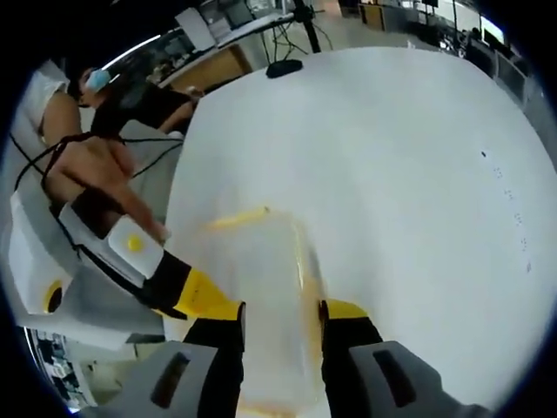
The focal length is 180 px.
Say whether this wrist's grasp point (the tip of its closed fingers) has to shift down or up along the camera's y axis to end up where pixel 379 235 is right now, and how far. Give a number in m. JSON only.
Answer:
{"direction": "up", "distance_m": 0.032}

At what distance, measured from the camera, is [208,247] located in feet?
0.810

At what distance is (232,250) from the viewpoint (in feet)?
0.764

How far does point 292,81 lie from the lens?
356mm

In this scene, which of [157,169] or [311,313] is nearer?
[311,313]

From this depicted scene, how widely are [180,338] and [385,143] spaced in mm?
423

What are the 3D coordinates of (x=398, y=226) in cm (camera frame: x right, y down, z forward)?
(13.3, 1.4, 17.8)

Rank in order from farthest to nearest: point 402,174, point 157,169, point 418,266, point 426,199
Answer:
point 157,169 > point 402,174 > point 426,199 > point 418,266

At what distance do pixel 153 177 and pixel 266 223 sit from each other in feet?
0.991

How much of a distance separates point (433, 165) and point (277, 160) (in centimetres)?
23.4

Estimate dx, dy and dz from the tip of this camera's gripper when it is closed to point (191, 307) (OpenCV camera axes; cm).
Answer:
(-5.7, -0.8, -5.1)

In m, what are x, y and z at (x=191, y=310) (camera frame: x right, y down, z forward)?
(-0.046, 0.049, 0.077)

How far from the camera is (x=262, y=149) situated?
28.6 cm

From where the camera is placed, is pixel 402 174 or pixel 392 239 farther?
pixel 402 174

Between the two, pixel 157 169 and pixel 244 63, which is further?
pixel 244 63

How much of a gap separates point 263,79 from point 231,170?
321mm

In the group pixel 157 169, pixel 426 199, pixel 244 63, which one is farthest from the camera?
pixel 244 63

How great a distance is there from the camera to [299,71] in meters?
0.372

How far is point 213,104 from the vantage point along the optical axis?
0.435 meters

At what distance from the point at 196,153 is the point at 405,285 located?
42.4 cm

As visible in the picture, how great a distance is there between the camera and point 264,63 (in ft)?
4.713

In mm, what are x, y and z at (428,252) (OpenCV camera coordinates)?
(166, 43, 155)

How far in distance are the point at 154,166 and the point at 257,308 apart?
14.56 inches

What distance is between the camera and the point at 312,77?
344 mm

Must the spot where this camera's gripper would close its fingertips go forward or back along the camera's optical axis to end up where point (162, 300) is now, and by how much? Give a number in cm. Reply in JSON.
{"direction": "back", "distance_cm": 5.5}

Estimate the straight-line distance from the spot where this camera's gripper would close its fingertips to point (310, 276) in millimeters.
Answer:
68

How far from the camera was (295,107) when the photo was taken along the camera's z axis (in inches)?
12.09
